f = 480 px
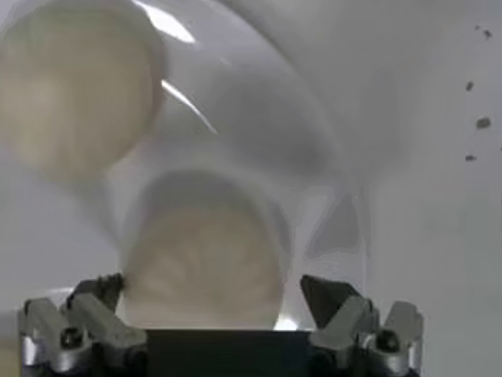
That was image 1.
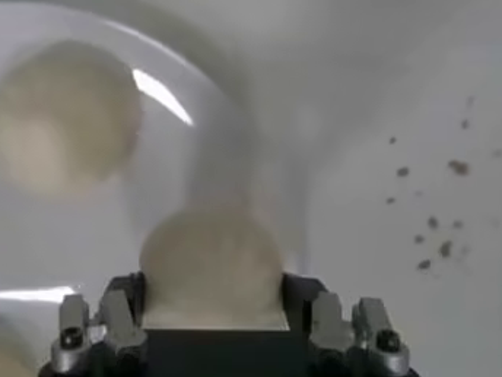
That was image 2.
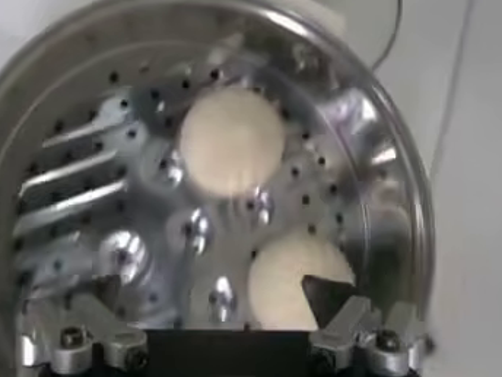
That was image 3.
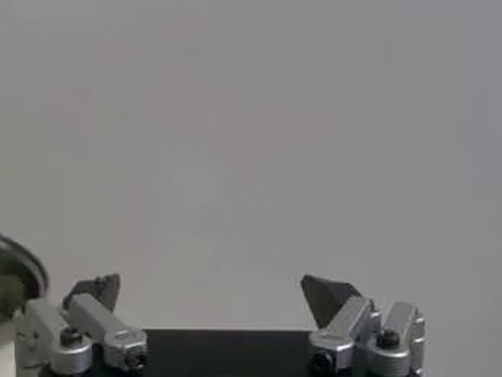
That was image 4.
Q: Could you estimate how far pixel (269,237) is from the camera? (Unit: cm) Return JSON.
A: {"result_cm": 51.1}
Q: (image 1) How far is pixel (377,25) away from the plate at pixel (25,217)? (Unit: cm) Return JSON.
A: {"result_cm": 21.9}
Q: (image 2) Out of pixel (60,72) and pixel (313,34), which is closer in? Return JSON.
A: {"result": "pixel (60,72)"}
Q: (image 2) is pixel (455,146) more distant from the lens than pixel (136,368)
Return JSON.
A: {"result": true}
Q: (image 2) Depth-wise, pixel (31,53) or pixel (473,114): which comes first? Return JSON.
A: {"result": "pixel (31,53)"}
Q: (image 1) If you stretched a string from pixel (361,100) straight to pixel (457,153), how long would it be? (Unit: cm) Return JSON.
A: {"result_cm": 6.4}
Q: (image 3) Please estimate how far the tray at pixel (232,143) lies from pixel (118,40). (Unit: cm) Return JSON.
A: {"result_cm": 11.1}
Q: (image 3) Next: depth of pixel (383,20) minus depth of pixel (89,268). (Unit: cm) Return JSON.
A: {"result_cm": 27.4}
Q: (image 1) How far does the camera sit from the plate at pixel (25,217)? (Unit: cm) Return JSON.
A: {"result_cm": 24.0}
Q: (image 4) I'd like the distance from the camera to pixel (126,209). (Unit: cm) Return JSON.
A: {"result_cm": 55.9}
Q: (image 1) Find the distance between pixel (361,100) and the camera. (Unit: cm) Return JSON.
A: {"result_cm": 27.4}
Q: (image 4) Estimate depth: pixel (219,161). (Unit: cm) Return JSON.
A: {"result_cm": 52.6}
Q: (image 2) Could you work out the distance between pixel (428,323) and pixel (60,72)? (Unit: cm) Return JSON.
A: {"result_cm": 29.2}
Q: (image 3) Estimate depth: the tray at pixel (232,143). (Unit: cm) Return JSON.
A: {"result_cm": 32.0}
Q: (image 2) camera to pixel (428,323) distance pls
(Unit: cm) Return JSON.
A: {"result_cm": 35.0}
